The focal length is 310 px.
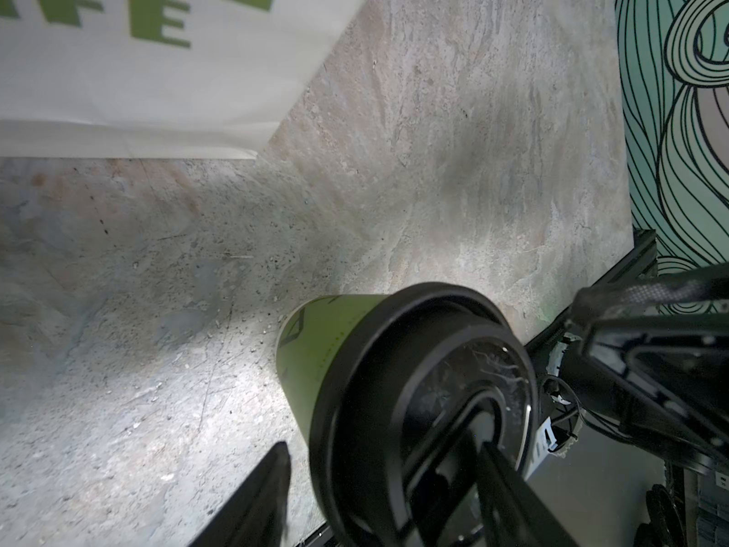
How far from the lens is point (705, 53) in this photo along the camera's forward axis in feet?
1.229

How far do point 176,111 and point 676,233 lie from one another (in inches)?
25.20

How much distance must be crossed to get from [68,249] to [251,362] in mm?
95

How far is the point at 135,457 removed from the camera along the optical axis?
152 mm

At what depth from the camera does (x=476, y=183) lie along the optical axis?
263mm

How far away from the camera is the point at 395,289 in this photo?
0.225 metres

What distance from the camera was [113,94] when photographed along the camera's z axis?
0.290ft

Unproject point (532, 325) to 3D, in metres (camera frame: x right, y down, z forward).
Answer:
(0.177, 0.052, 0.313)

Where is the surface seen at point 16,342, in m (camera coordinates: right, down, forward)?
(-0.143, 0.027, 0.132)

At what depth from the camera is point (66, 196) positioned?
13.8 centimetres

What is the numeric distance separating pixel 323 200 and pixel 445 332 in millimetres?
132

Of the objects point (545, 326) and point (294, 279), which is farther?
point (545, 326)

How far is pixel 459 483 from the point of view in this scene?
0.087 meters

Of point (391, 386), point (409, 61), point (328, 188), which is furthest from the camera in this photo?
point (409, 61)

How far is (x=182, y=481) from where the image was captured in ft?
0.533

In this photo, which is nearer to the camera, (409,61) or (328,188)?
(328,188)

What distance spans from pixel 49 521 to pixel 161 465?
0.043m

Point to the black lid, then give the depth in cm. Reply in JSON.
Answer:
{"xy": [423, 402], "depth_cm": 8.3}
